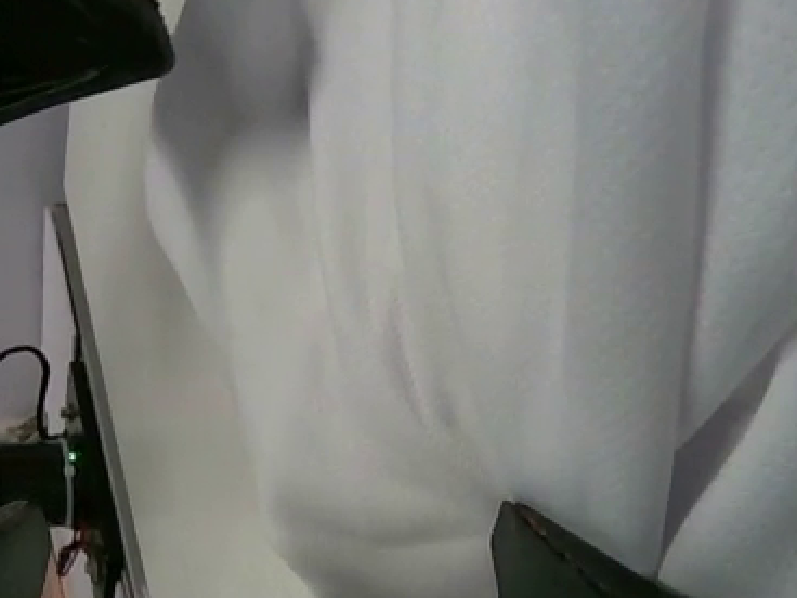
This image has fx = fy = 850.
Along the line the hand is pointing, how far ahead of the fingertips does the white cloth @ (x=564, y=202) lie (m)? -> 0.007 m
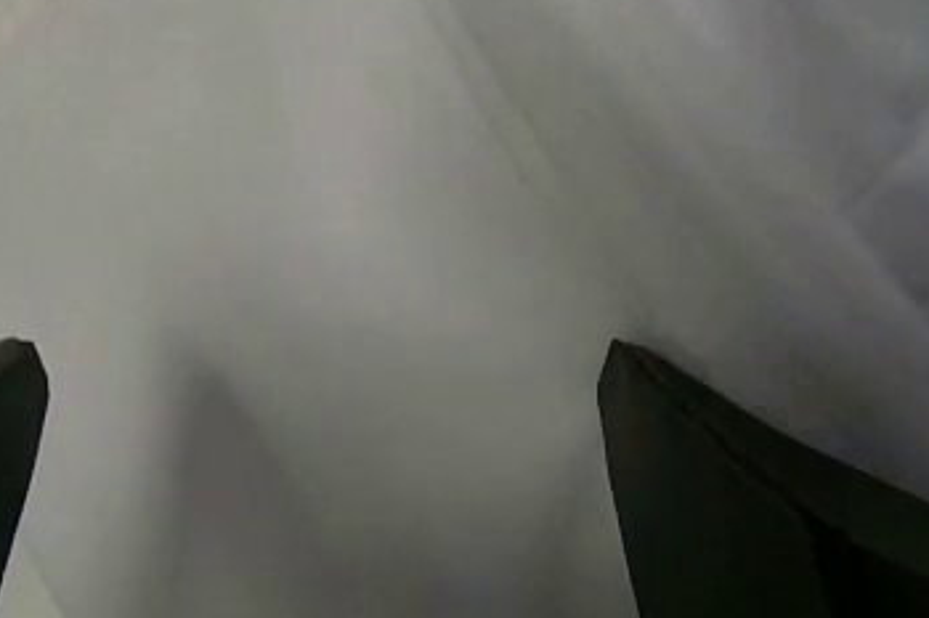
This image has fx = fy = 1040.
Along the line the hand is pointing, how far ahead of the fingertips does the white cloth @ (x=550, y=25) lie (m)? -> 0.051 m
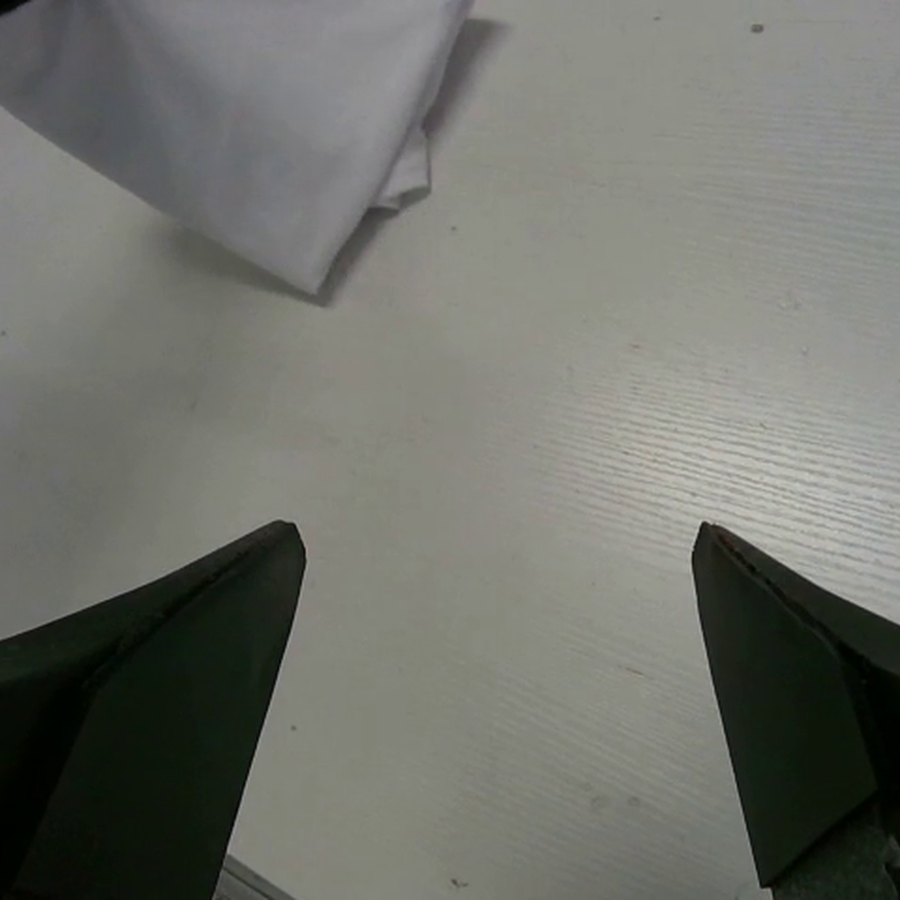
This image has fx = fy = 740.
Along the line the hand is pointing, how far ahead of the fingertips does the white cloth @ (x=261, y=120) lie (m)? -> 0.309 m
